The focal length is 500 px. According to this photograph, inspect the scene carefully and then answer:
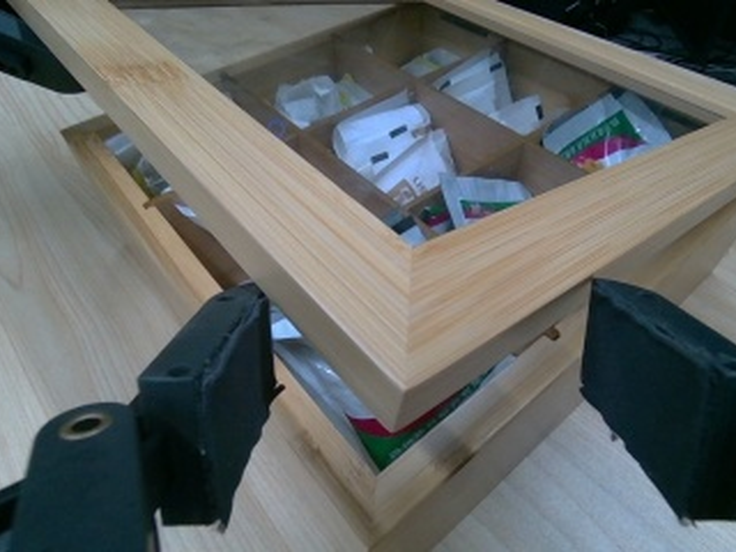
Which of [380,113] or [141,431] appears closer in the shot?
[141,431]

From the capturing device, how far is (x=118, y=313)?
0.840 feet

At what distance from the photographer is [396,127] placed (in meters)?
0.238

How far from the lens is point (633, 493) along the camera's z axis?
0.187m

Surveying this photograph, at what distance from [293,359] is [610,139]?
17.8 centimetres

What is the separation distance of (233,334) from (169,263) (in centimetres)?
11.1

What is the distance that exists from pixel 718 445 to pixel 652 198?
8.7 centimetres

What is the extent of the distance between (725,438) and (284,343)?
0.360 ft

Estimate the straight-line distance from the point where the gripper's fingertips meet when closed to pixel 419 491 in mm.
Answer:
44

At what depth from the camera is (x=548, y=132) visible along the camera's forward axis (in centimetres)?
21.2

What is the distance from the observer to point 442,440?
128mm

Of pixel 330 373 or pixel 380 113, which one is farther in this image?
pixel 380 113

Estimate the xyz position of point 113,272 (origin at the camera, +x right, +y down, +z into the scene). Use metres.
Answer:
(-0.138, -0.002, 0.274)

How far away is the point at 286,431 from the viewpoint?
0.134 m

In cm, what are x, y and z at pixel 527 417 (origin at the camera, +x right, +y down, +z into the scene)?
(4.7, 4.2, 14.5)

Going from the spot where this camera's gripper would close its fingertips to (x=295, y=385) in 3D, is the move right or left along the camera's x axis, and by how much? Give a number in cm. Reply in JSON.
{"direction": "left", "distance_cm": 3.3}

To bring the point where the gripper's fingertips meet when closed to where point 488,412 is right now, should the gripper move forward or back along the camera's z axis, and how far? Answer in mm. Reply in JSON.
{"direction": "forward", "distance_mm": 21}

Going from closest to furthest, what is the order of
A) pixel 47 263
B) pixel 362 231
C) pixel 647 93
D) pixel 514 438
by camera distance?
pixel 362 231, pixel 514 438, pixel 647 93, pixel 47 263

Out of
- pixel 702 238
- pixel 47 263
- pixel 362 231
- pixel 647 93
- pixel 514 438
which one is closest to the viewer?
pixel 362 231

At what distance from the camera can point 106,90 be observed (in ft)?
0.469

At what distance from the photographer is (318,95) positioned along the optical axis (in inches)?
10.27

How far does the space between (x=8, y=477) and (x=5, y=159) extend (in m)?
0.239

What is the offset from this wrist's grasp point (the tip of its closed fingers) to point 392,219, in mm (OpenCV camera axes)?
(-4, -29, 66)

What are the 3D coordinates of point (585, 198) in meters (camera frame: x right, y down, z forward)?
(0.056, -0.020, 0.126)

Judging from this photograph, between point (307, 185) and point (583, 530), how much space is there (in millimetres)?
163

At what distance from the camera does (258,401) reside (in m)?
0.085

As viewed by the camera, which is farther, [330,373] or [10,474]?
[10,474]
